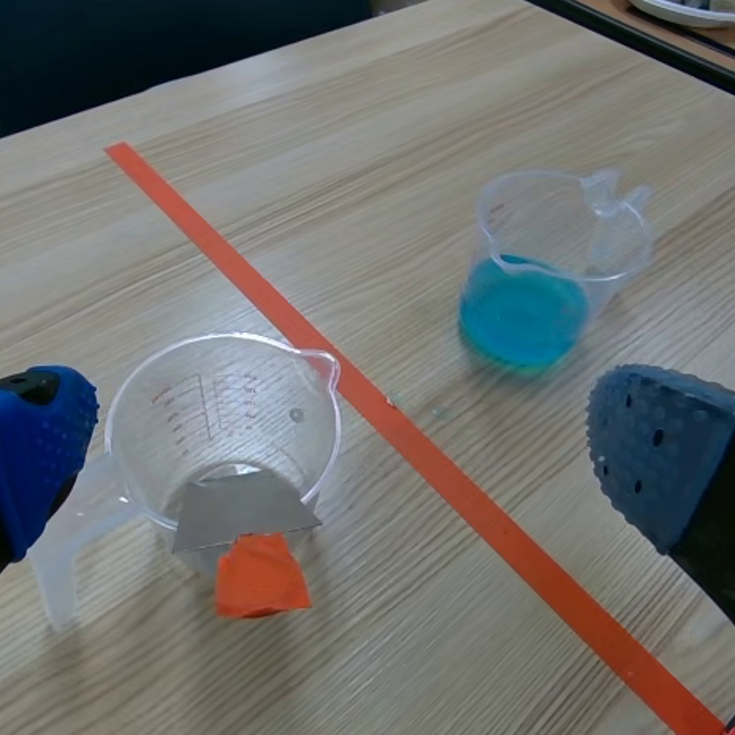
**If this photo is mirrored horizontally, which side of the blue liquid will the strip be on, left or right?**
left

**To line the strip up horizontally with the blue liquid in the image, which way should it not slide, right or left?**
right

